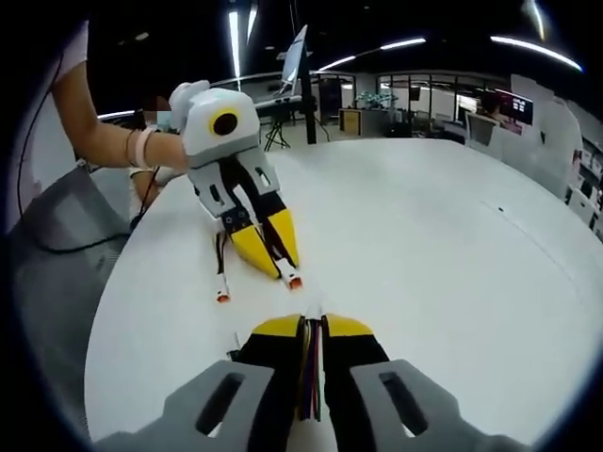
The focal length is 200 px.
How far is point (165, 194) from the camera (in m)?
0.366
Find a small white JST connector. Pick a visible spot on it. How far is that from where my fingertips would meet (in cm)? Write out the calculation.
Where the fingertips would meet: pixel (325, 310), depth ≈ 12.8 cm
Small white JST connector: pixel (289, 275), depth ≈ 15.4 cm
Forward = object depth - fingertip depth = 15.4 - 12.8 = 2.6 cm
Right of the fingertips ≈ -2.6 cm
Down from the fingertips ≈ -1.9 cm
Total distance = √(forward² + right² + down²) = √(2.6² + (-2.6)² + (-1.9)²) = 4.1 cm
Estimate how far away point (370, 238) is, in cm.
19.0
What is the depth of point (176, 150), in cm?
17.0
